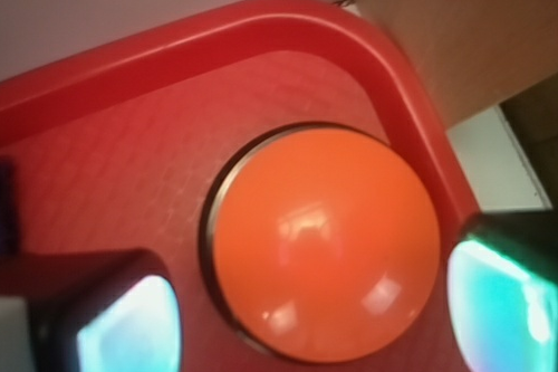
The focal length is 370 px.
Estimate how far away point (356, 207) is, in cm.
11.7
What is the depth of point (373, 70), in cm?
15.7
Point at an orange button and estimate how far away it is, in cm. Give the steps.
Location: (327, 242)
Edge pixels: (325, 127), (325, 361)
Span in the image = 361 − 127 = 234 px
Physical span ≈ 7.2 cm
Distance from the camera = focal length × physical span ÷ span in the image = 370 × 7.2 ÷ 234 = 11.4 cm
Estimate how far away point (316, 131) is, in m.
0.12
